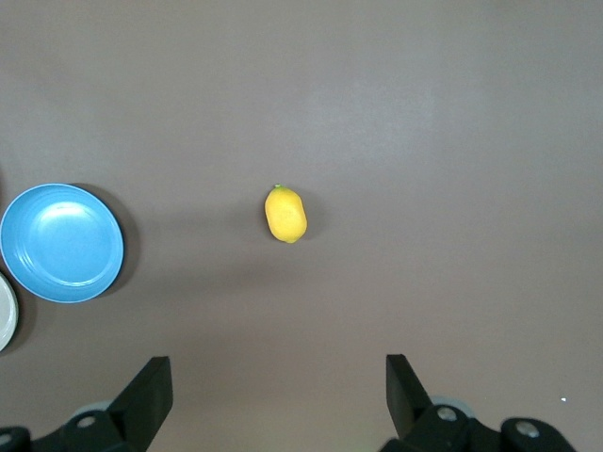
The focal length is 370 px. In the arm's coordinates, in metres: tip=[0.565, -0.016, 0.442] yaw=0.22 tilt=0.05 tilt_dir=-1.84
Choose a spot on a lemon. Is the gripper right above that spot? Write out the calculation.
Lemon: at (287, 223)
Where the gripper would land: (300, 225)
Gap right in the image ≈ -0.019 m
Gap up in the image ≈ 0.003 m
Image right, in the arm's axes = (cos(yaw), sin(yaw)) = (cos(0.22), sin(0.22)) = (0.976, 0.218)
Image up, in the arm's axes = (-sin(yaw), cos(yaw)) = (-0.218, 0.976)
Move = gap right * image right + gap up * image up = -0.019 * (0.976, 0.218) + 0.003 * (-0.218, 0.976) = (-0.019, -0.001) m
Goal = tip + move = (0.565, -0.016) + (-0.019, -0.001) = (0.546, -0.017) m
Length of the move = sqrt((-0.019)^2 + (-0.001)^2) = 0.019 m
Lined up (within 0.02 m)? 0.019 < 0.02, so yes
